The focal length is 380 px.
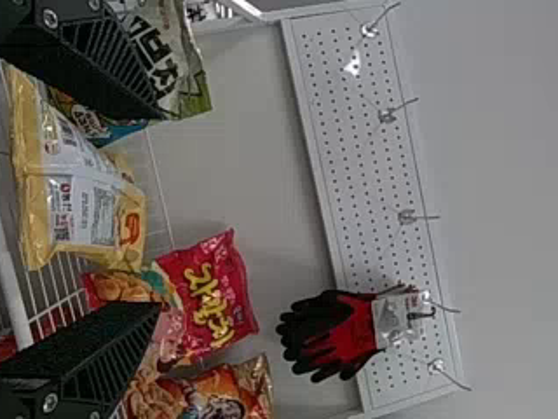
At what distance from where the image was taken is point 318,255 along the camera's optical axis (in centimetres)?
64.8

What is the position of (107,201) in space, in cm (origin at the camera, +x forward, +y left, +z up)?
(42.3, 18.9, 0.9)

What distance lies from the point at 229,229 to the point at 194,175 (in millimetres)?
107

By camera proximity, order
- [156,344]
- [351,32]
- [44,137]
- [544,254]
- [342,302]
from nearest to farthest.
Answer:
1. [44,137]
2. [156,344]
3. [342,302]
4. [351,32]
5. [544,254]

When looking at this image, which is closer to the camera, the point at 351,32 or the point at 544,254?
the point at 351,32

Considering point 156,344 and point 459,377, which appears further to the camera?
point 459,377

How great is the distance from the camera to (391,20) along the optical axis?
0.639 m

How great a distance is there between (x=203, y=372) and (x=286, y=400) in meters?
0.156

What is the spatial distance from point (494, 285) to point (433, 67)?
15.98 inches

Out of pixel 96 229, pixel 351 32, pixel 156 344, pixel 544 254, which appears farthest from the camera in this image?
pixel 544 254

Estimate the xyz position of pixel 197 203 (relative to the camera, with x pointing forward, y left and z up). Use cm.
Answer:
(63.0, 13.3, 1.0)

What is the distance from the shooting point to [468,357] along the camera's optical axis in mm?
670

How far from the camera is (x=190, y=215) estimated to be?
0.630 metres

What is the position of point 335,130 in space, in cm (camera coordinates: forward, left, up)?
(63.6, -9.6, 13.4)

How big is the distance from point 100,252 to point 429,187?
0.524 meters

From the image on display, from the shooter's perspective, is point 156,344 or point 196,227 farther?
point 196,227

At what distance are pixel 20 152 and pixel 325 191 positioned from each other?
42.5cm

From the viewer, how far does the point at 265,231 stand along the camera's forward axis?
0.641m

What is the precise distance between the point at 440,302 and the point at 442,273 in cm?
5.3

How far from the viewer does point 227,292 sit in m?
0.592

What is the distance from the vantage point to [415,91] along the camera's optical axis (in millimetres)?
651

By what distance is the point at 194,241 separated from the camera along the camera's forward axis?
0.630 metres

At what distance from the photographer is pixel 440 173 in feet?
2.158
